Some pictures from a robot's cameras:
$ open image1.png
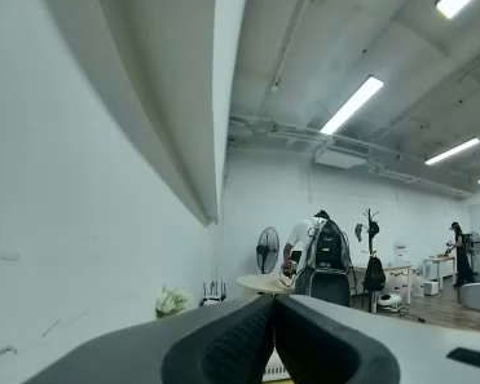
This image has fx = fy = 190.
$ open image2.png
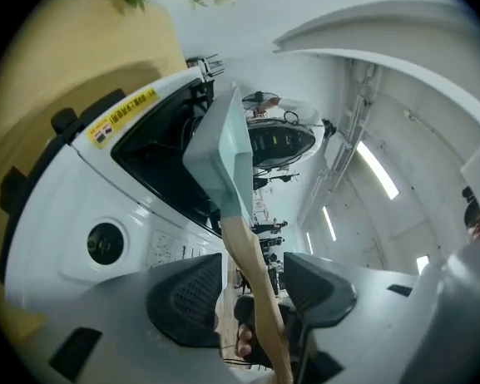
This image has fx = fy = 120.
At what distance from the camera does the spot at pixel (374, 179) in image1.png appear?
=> 397 cm.
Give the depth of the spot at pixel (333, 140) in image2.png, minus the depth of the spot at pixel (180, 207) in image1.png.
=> 157 cm.
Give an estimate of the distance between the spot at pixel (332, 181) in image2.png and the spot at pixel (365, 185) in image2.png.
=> 115 cm.
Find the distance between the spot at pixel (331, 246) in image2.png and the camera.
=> 431 cm.
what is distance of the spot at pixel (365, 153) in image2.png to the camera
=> 158 cm.
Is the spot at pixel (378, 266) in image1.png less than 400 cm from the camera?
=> Yes.
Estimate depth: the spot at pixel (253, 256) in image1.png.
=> 332 cm.
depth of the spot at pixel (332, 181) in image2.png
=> 336 cm.
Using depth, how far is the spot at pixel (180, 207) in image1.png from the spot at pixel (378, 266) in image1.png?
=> 280 cm.
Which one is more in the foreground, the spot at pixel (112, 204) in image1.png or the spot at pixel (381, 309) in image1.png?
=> The spot at pixel (112, 204) in image1.png.
